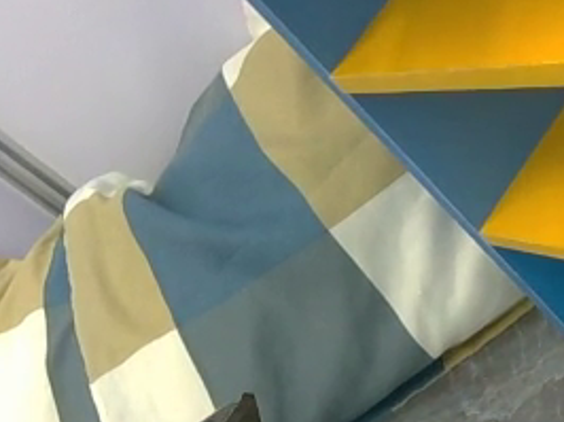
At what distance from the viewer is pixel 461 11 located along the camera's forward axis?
0.372m

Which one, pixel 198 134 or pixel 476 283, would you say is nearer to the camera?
pixel 476 283

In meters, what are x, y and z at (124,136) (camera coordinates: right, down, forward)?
(-0.163, -0.076, 0.941)

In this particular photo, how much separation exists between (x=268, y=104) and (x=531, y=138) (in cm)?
22.9

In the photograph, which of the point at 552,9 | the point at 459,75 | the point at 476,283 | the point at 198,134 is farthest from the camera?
the point at 198,134

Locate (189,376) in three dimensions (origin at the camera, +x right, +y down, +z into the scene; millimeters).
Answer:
(-71, 130, 662)

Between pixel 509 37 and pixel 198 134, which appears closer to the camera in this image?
pixel 509 37

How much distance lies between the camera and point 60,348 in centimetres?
74.8

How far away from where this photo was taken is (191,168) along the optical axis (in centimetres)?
70.7

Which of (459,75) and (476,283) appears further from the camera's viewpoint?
(476,283)

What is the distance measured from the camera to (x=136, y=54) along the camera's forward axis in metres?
0.851

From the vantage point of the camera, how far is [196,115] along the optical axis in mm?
756

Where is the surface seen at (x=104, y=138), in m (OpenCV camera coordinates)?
(-0.184, -0.074, 0.952)

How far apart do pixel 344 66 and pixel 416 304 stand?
22.9 centimetres

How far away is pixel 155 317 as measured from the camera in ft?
2.266

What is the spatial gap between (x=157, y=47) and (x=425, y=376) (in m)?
0.411

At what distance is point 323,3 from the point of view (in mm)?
430

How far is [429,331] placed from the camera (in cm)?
60.0

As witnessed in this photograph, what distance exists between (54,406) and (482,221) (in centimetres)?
42.8

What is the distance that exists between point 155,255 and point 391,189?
0.217 metres

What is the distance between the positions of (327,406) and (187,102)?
377mm

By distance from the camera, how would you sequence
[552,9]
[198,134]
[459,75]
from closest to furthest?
[552,9] → [459,75] → [198,134]

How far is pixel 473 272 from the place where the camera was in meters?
0.588
